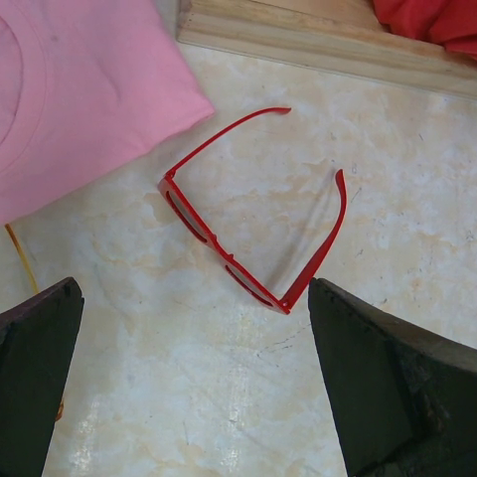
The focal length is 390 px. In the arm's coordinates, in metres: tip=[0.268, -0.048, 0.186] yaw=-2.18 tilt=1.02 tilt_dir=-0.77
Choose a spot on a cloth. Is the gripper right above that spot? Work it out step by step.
Cloth: at (467, 27)
Where the gripper would land: (145, 290)
Gap right in the picture ≈ 0.256 m
Gap up in the picture ≈ 0.218 m
Picture right, in the arm's axes = (cos(yaw), sin(yaw)) = (cos(-2.18), sin(-2.18)) = (-0.572, -0.820)
Picture up, in the arm's axes = (-sin(yaw), cos(yaw)) = (0.820, -0.572)
Move = gap right × picture right + gap up × picture up = 0.256 × (-0.572, -0.820) + 0.218 × (0.820, -0.572) = (0.032, -0.335) m
New position = tip + move = (0.268, -0.048) + (0.032, -0.335) = (0.300, -0.383) m
Length of the move = √(0.032² + (-0.335)²) = 0.337 m
Lined up (within 0.02 m)? 0.337 ≥ 0.02, so no
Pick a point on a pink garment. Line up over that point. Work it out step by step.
Pink garment: at (84, 83)
Where the gripper would land: (145, 290)
Gap right in the picture ≈ -0.052 m
Gap up in the picture ≈ 0.154 m
Picture right, in the arm's axes = (cos(yaw), sin(yaw)) = (cos(-2.18), sin(-2.18)) = (-0.572, -0.820)
Picture up, in the arm's axes = (-sin(yaw), cos(yaw)) = (0.820, -0.572)
Move = gap right × picture right + gap up × picture up = -0.052 × (-0.572, -0.820) + 0.154 × (0.820, -0.572) = (0.156, -0.045) m
New position = tip + move = (0.268, -0.048) + (0.156, -0.045) = (0.424, -0.093) m
Length of the move = √(0.156² + (-0.045)²) = 0.162 m
Lined up before the move (within 0.02 m)? 0.162 ≥ 0.02, so no
